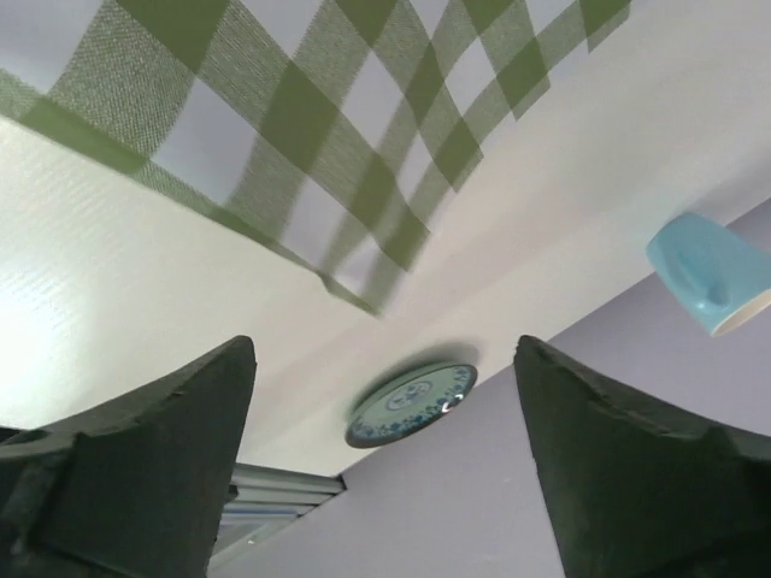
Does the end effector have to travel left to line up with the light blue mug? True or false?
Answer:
False.
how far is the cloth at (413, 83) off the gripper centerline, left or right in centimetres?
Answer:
Right 1.4 centimeters.
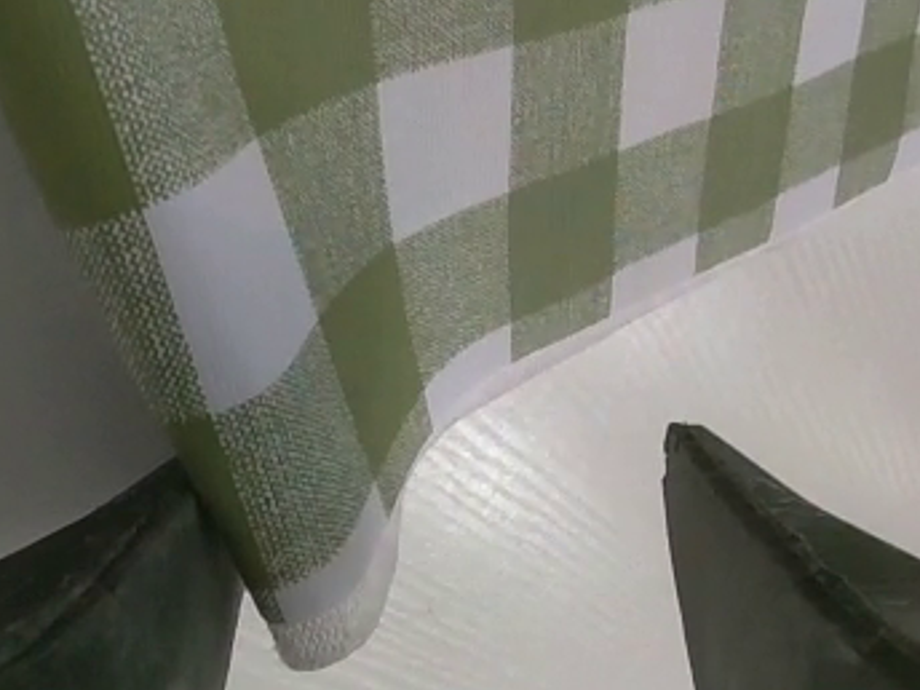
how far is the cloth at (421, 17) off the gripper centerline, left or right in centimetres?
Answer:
Left 0.4 centimeters.
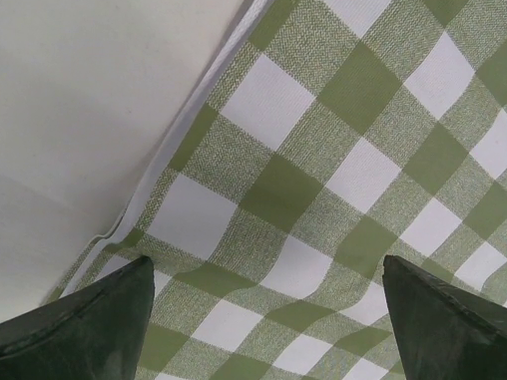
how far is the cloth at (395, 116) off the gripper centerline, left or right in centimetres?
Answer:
Right 5.0 centimeters.
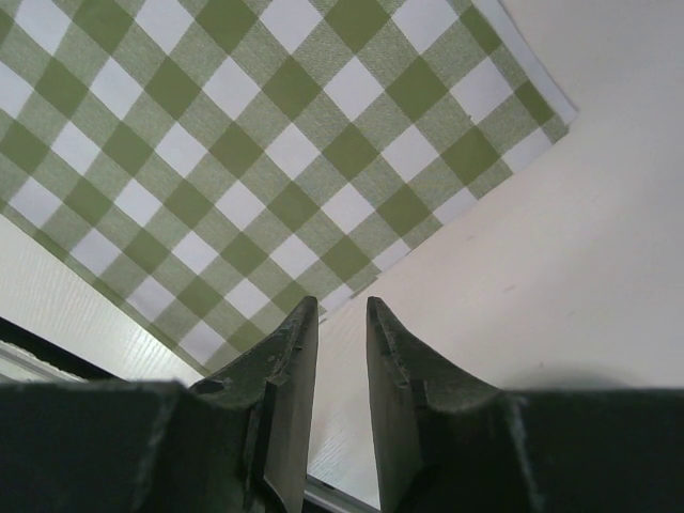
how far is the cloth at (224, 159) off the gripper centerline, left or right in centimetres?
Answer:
Left 7.0 centimeters.
